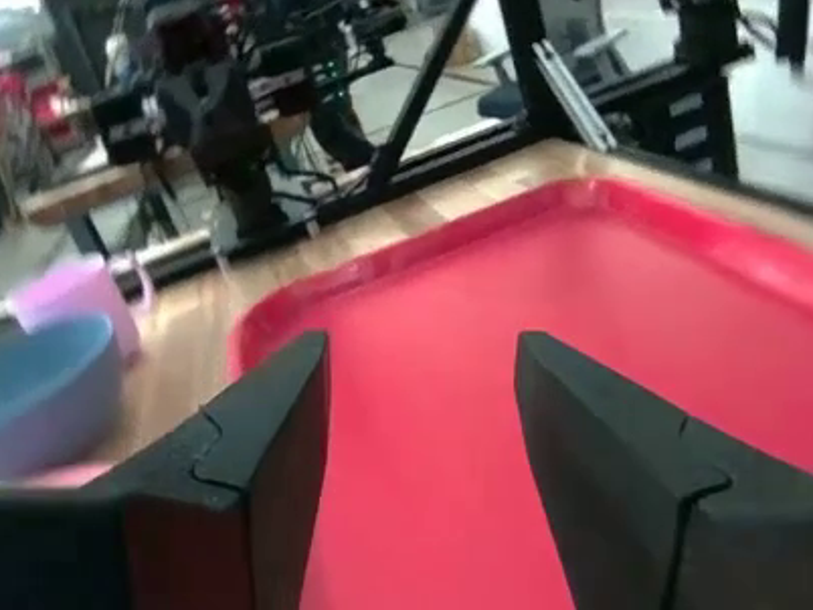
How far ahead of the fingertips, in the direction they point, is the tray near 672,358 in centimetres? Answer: 23
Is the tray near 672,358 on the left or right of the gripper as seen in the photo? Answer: right
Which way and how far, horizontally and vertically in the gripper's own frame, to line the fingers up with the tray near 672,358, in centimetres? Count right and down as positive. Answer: 16, 12
